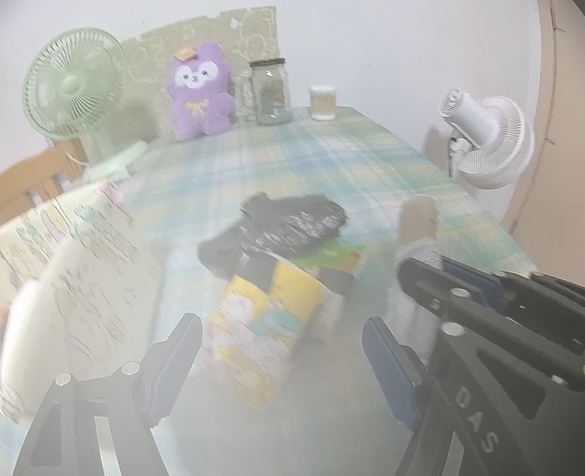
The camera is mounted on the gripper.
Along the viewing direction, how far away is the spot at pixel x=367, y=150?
35.9 centimeters.
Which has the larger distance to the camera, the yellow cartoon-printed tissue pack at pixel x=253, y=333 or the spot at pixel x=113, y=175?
The spot at pixel x=113, y=175.
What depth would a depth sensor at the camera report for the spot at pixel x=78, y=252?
9.3 centimeters.
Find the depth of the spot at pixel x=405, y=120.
63.8 centimeters.
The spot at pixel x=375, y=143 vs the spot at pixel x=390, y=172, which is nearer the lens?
The spot at pixel x=390, y=172.
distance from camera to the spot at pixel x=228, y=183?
30.8 centimeters.
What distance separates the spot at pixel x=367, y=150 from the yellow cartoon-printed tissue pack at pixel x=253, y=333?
32.9 centimeters.
